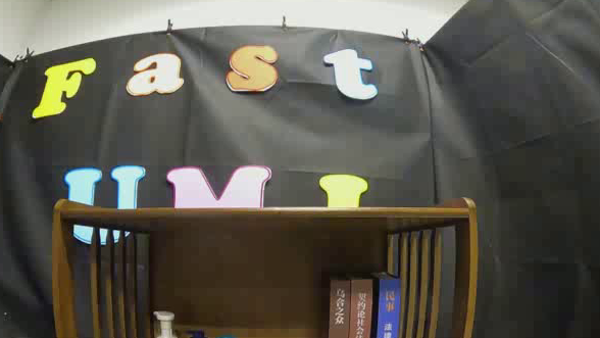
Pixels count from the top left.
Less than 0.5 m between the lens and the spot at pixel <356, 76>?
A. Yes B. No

B

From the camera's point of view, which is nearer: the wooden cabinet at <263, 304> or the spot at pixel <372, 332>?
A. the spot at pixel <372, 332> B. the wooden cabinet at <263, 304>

A

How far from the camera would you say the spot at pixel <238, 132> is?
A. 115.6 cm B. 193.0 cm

A

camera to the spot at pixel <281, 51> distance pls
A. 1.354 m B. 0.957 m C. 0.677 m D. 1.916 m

A

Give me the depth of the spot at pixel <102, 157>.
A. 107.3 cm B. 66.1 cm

A

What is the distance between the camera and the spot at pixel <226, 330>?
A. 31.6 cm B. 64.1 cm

B

